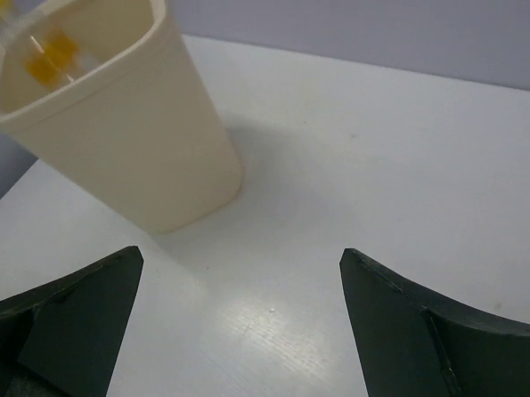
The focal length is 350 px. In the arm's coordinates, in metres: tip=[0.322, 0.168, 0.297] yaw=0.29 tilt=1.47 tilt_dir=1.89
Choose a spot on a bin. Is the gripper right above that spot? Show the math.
Bin: at (138, 151)
Spot straight below the gripper: (326, 368)
Gap right in the image: about -0.153 m
Gap up in the image: about 0.191 m
Image right, in the arm's axes = (cos(yaw), sin(yaw)) = (cos(0.29), sin(0.29)) = (0.958, 0.286)
Image up, in the arm's axes = (-sin(yaw), cos(yaw)) = (-0.286, 0.958)
Move = gap right * image right + gap up * image up = -0.153 * (0.958, 0.286) + 0.191 * (-0.286, 0.958) = (-0.201, 0.139) m
Target = tip + move = (0.322, 0.168) + (-0.201, 0.139) = (0.121, 0.307) m
Distance to move = sqrt((-0.201)^2 + 0.139^2) = 0.244 m
Lined up (within 0.02 m)? 0.244 >= 0.02, so no
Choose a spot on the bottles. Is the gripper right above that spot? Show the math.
Bottles: at (46, 54)
Spot straight below the gripper: (326, 368)
Gap right in the image: about -0.270 m
Gap up in the image: about 0.326 m
Image right, in the arm's axes = (cos(yaw), sin(yaw)) = (cos(0.29), sin(0.29)) = (0.958, 0.286)
Image up, in the arm's axes = (-sin(yaw), cos(yaw)) = (-0.286, 0.958)
Move = gap right * image right + gap up * image up = -0.270 * (0.958, 0.286) + 0.326 * (-0.286, 0.958) = (-0.352, 0.235) m
Target = tip + move = (0.322, 0.168) + (-0.352, 0.235) = (-0.030, 0.403) m
Distance to move = sqrt((-0.352)^2 + 0.235^2) = 0.423 m
Lined up (within 0.02 m)? 0.423 >= 0.02, so no
